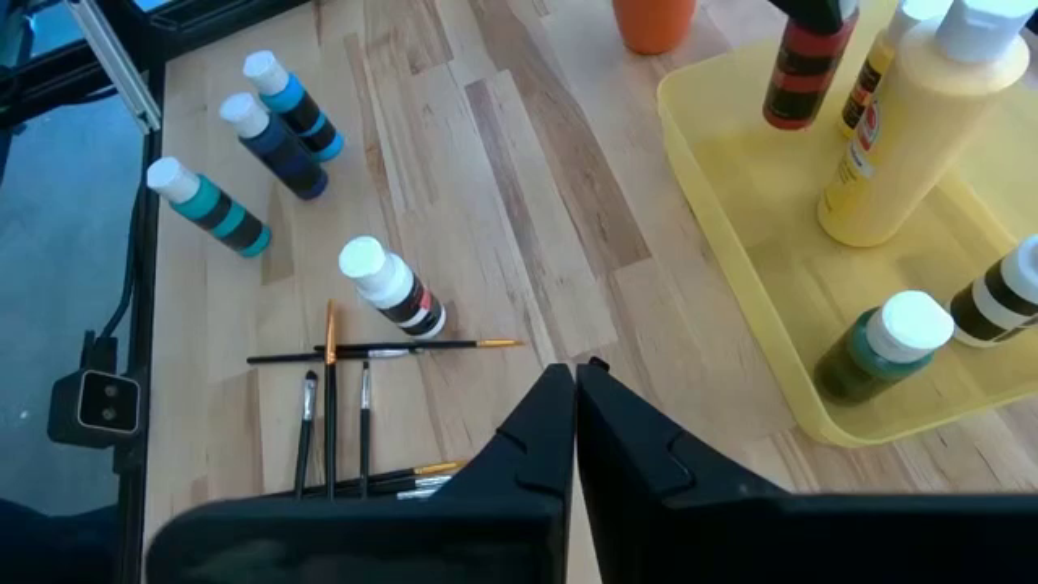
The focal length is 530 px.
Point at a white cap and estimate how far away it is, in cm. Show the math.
Position in the image: (910, 326)
Opposite edges: (882, 356), (936, 302)
Size in pixels = √((936 - 882)² + (356 - 302)²) = 76 px
Real size ≈ 3.1 cm
Depth = focal length · real size / size in pixels = 530 · 3.1 / 76 = 21.6 cm
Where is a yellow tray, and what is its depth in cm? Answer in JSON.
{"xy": [754, 169], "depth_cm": 38.3}
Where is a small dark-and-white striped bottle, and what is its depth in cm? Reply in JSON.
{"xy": [993, 307], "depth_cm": 26.8}
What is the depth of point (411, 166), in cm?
45.4
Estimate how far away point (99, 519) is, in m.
0.377
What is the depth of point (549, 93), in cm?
45.7
